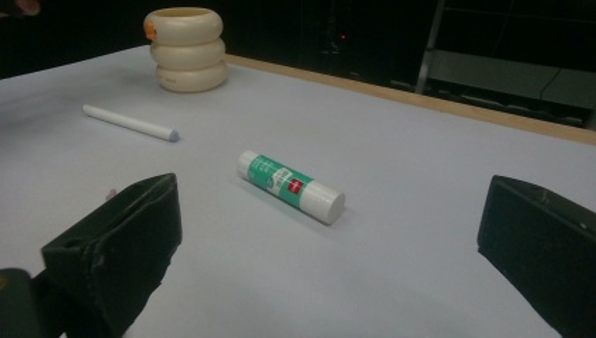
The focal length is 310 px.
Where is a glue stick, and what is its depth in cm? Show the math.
Position in the image: (301, 192)
Endpoints: (283, 199), (296, 172)
Size in pixels = sqrt((296 - 283)^2 + (199 - 172)^2) = 30 px
Physical size ≈ 2.3 cm
Distance = focal length * physical size / size in pixels = 310 * 2.3 / 30 = 23.8 cm
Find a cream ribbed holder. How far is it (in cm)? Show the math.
Position in the image: (183, 28)
Endpoints: (150, 52), (224, 45)
Size in pixels = sqrt((224 - 150)^2 + (52 - 45)^2) = 74 px
Physical size ≈ 9.9 cm
Distance = focal length * physical size / size in pixels = 310 * 9.9 / 74 = 41.5 cm
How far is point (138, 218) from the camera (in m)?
0.07
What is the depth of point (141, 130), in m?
0.34
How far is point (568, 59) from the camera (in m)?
1.40
